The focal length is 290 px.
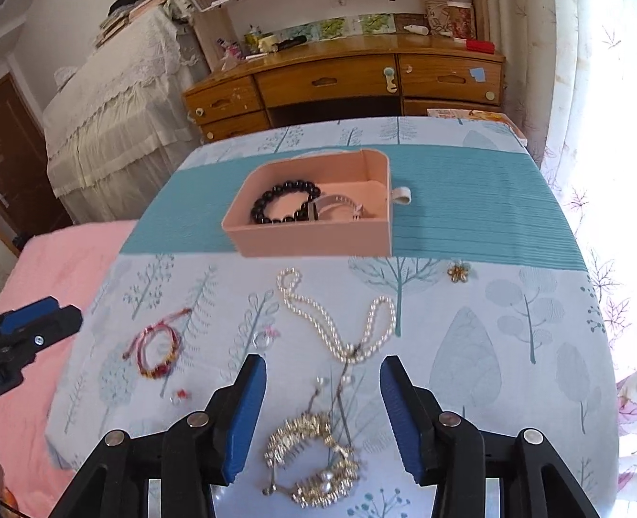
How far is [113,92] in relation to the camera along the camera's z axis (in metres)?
1.055

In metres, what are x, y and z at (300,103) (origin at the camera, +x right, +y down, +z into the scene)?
(-0.065, -0.579, 0.989)

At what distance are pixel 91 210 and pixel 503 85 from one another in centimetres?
242.3

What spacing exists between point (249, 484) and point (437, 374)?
0.588 ft

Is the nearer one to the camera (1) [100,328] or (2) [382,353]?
(2) [382,353]

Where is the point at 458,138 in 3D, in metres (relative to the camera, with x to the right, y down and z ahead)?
(0.235, -0.211, 0.435)

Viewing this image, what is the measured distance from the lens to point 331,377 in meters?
0.232

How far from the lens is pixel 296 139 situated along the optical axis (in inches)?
20.94

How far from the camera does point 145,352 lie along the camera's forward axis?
0.292 m

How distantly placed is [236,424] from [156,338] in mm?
285

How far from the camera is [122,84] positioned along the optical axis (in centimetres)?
102.7

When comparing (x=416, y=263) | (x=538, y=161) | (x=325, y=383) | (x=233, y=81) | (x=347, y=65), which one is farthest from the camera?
(x=233, y=81)

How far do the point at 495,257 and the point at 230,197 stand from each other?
1.250 feet

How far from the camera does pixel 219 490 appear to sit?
0.595 ft

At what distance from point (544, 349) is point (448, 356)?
0.095 metres

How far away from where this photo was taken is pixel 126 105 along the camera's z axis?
107.0 centimetres

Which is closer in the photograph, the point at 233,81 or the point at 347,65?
the point at 347,65

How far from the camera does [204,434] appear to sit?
6.7cm

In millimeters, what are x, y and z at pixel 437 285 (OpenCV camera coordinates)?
(114, 24, 266)

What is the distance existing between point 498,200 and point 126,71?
157.1cm

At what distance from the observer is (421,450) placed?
0.208 feet

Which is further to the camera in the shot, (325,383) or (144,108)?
(144,108)

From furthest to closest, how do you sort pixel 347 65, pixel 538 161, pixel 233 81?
1. pixel 233 81
2. pixel 347 65
3. pixel 538 161
